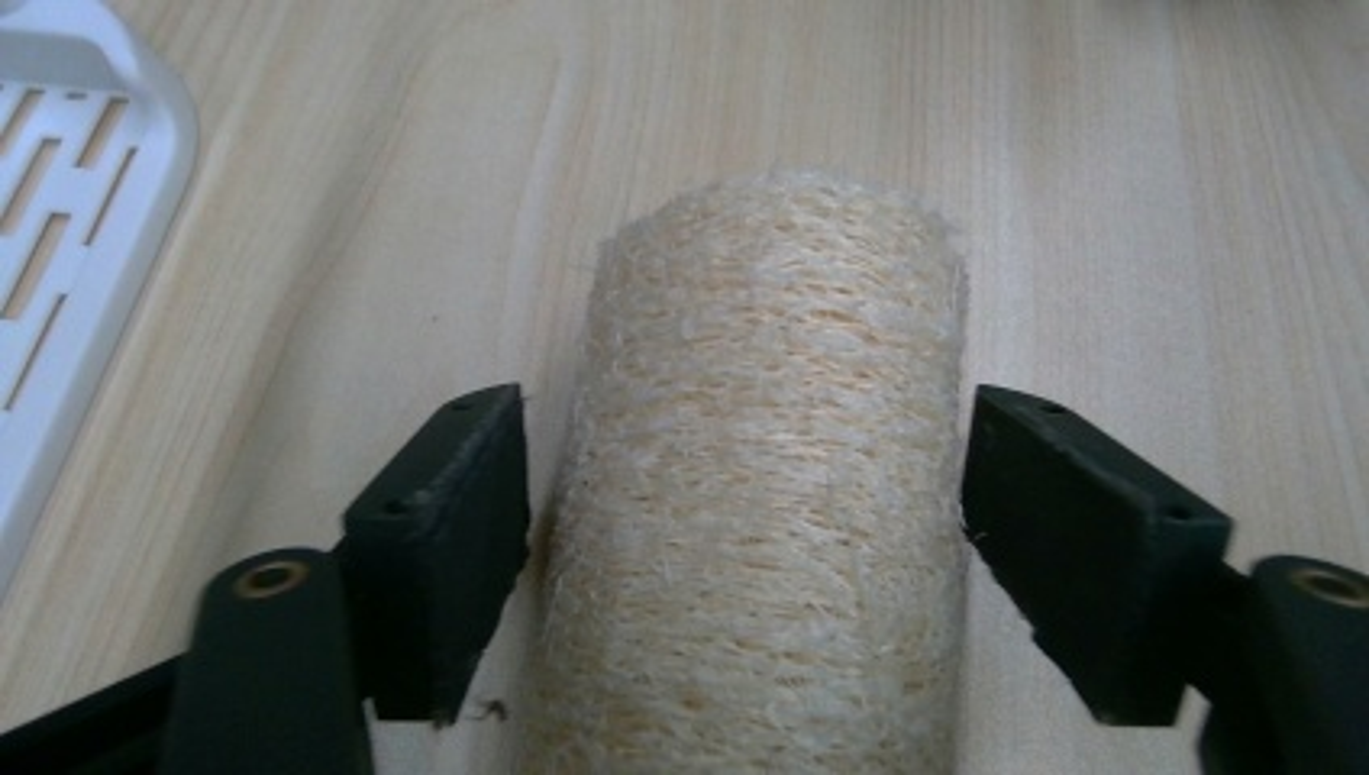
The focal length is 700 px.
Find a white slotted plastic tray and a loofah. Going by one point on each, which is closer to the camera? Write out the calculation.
White slotted plastic tray: pixel (98, 108), depth ≈ 13.8 cm
Loofah: pixel (747, 647), depth ≈ 6.2 cm
Depths: 6.2 < 13.8
Closer to the camera: loofah
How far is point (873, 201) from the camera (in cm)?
7.6
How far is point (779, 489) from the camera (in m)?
0.066
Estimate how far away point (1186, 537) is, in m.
0.062
